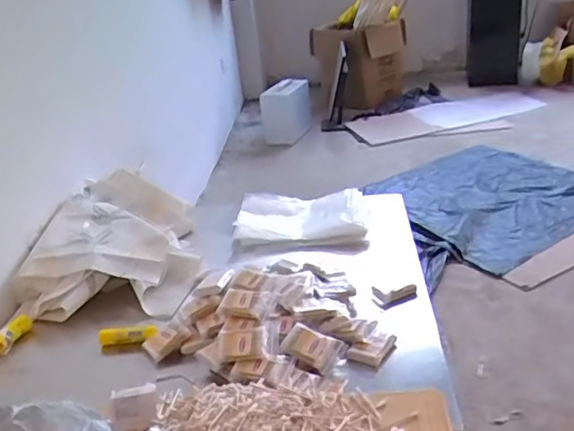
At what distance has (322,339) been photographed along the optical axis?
88.0 cm

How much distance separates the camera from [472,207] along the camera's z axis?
206.3cm

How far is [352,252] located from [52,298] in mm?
569

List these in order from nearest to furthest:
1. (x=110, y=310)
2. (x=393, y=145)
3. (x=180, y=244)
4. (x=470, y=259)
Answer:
(x=110, y=310), (x=180, y=244), (x=470, y=259), (x=393, y=145)

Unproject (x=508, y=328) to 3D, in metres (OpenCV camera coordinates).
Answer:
(0.590, 0.303, 1.545)

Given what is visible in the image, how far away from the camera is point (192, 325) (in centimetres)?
97.4

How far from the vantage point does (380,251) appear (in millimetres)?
1170

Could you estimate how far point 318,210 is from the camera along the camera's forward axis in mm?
1337

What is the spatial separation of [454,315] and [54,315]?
3.406ft

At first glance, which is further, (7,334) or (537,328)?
(537,328)

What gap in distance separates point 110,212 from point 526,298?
1.138 meters

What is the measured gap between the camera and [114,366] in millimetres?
969

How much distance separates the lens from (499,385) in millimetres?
1366

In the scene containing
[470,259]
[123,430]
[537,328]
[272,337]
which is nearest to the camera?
[123,430]

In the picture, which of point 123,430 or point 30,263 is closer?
point 123,430

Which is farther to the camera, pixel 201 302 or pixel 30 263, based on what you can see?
pixel 30 263

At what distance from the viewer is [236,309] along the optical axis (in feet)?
3.045

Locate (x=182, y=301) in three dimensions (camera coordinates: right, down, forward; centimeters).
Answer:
(-19.0, 15.6, 107.0)

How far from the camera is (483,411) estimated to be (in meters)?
1.306

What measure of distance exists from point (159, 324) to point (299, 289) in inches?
9.66

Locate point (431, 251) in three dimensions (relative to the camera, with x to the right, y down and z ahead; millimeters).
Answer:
(462, 114, 1855)

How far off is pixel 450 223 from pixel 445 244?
0.458 ft

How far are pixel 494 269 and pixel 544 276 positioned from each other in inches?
5.56
